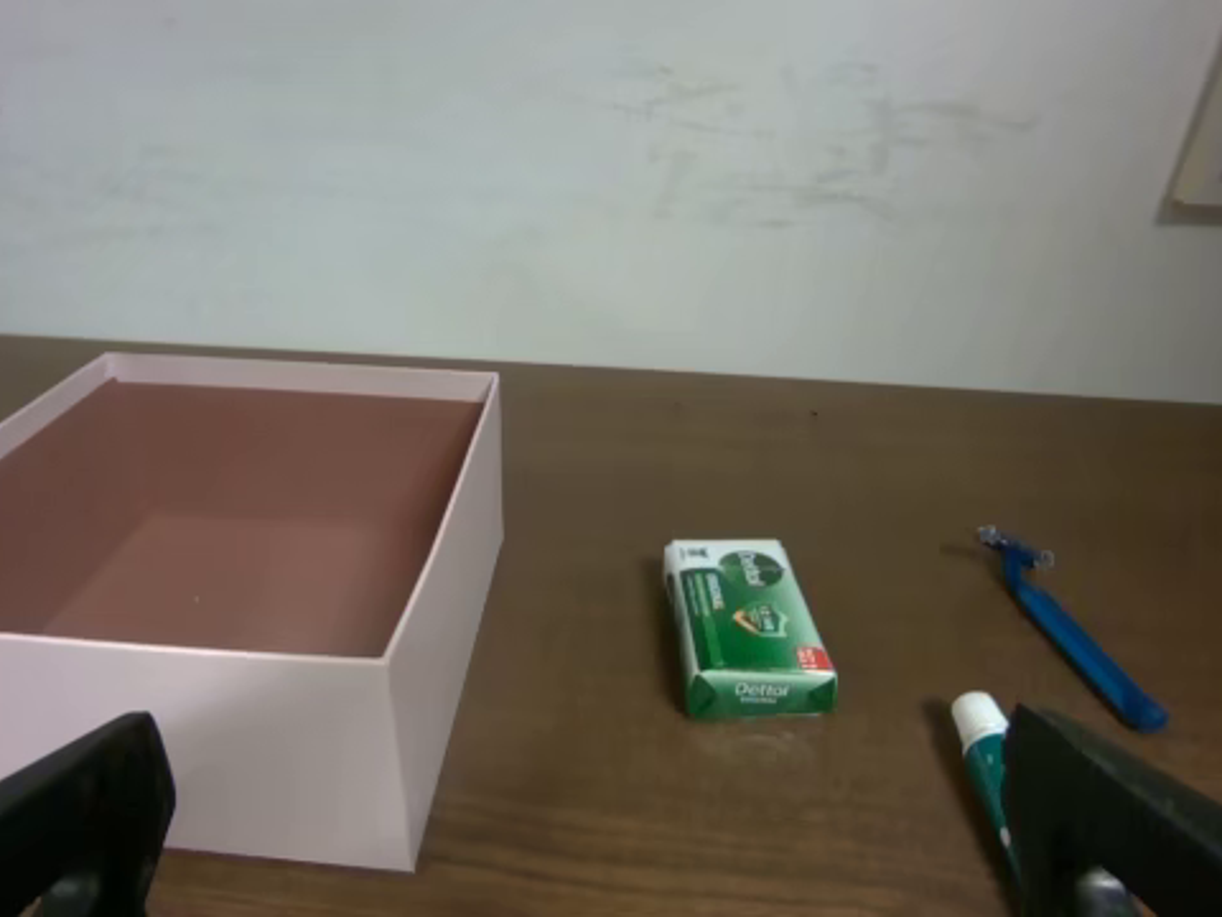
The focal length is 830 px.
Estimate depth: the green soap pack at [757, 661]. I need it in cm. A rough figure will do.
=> 31
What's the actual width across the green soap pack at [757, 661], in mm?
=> 56
